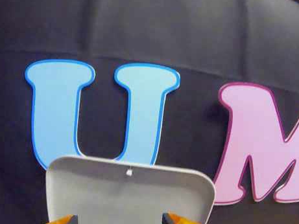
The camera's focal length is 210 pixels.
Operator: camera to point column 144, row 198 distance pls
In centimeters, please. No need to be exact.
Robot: About 21 cm
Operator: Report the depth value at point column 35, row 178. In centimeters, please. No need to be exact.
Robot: About 42 cm
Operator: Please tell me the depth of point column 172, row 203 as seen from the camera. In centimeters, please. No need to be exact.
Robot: About 21 cm
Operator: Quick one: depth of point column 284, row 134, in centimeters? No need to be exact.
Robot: About 41 cm
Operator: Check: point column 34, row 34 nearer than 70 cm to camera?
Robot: Yes
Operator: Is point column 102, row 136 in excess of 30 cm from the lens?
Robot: Yes
